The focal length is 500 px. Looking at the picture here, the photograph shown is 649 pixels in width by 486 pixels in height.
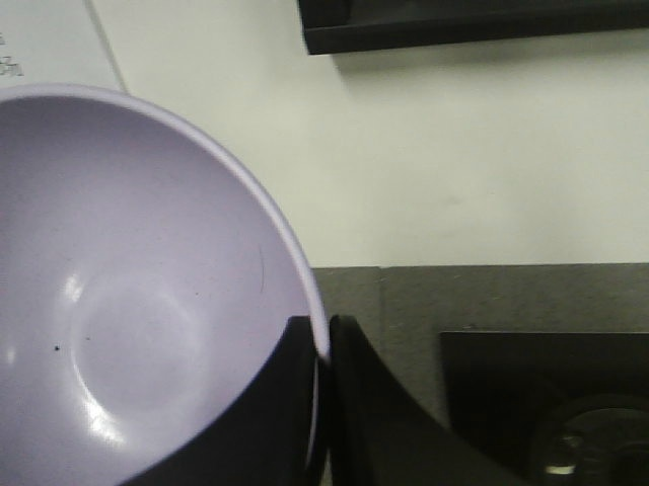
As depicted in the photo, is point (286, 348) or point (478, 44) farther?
point (478, 44)

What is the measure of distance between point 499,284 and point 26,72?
0.54m

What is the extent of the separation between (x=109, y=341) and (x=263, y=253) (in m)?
0.07

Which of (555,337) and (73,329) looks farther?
(555,337)

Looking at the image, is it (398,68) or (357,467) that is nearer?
(357,467)

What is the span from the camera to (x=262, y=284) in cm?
14.8

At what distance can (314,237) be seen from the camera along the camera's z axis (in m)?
0.61

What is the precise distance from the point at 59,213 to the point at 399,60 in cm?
37.3

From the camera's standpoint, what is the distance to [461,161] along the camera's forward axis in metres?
0.53

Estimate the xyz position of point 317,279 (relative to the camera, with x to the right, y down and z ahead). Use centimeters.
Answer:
(-1.3, 6.8, 63.3)

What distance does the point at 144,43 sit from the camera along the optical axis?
0.47 m

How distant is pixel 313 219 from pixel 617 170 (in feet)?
1.06

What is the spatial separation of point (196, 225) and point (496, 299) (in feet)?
1.59

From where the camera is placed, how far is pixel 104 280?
0.538ft

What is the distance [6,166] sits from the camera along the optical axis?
0.461 feet

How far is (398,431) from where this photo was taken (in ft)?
0.23

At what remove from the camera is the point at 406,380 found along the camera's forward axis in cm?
51.2

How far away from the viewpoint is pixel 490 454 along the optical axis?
0.44m

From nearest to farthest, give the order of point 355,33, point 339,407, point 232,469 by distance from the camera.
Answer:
point 232,469 < point 339,407 < point 355,33

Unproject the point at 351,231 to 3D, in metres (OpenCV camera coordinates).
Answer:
(0.028, 0.006, 0.600)

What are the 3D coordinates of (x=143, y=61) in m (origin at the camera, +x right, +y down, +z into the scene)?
(-0.176, -0.158, 0.483)

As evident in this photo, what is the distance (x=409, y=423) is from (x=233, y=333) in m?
0.09

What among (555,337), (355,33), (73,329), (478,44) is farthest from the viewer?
(555,337)
